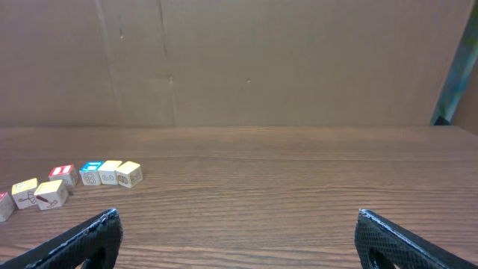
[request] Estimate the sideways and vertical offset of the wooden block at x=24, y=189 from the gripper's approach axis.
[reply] Left: 31.9 cm, down: 15.4 cm
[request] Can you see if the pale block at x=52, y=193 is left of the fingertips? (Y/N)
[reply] Y
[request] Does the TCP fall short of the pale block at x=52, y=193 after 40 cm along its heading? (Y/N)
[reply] N
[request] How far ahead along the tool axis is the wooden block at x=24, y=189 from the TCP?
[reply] 21.7 cm
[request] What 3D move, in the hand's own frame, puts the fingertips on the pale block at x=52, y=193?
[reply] Left: 27.5 cm, down: 15.7 cm, forward: 21.3 cm
